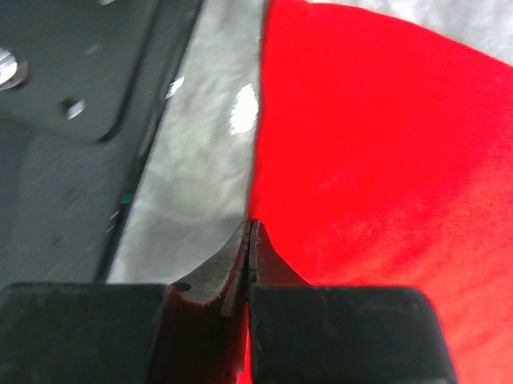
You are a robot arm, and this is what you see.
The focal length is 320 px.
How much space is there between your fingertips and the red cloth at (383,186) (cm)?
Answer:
7.2
